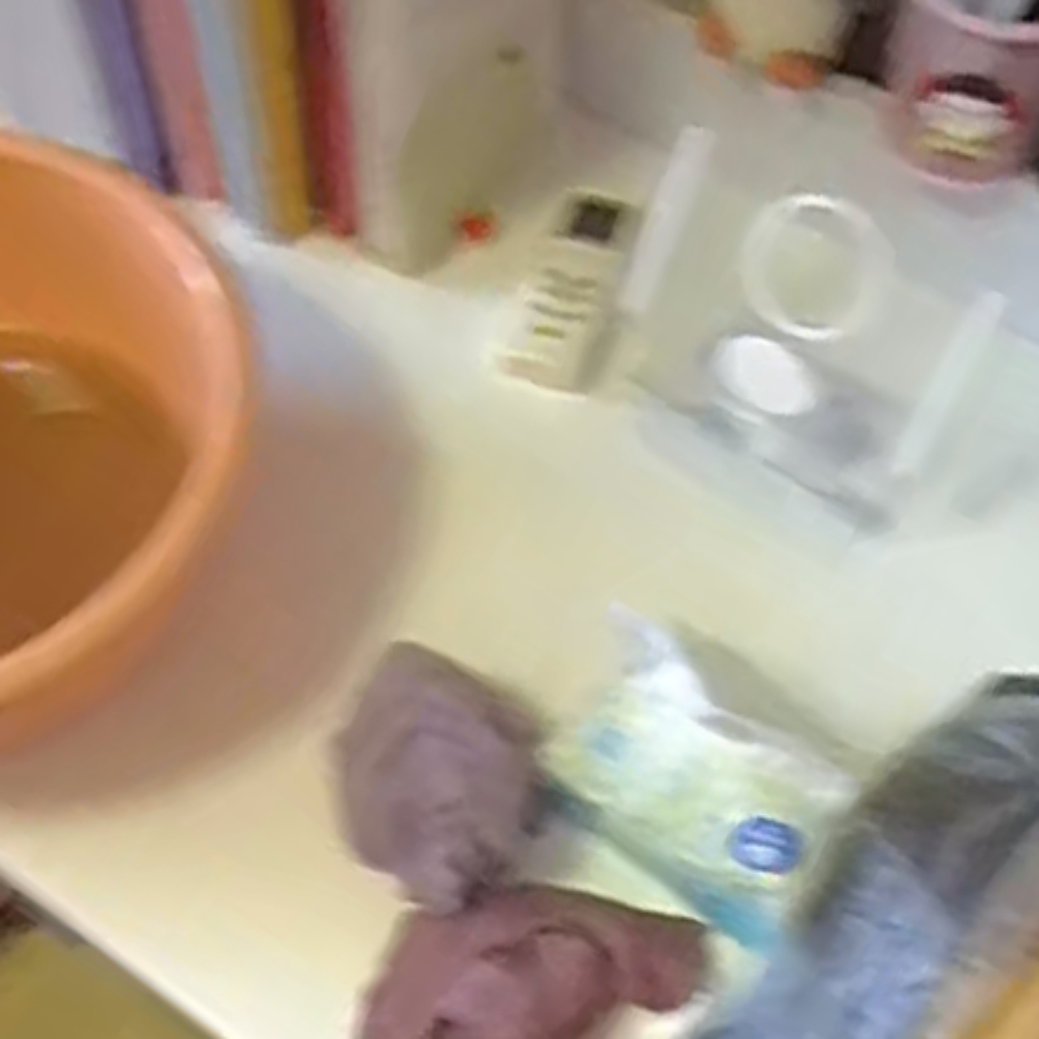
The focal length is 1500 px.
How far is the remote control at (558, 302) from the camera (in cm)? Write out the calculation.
Edge pixels: (606, 193), (533, 384)
Actual size across the line of sight ≈ 10.8 cm
Size in pixels = √((606 - 533)² + (384 - 193)²) = 204 px
Distance from the camera = focal length · actual size / size in pixels = 1500 · 10.8 / 204 = 79.4 cm
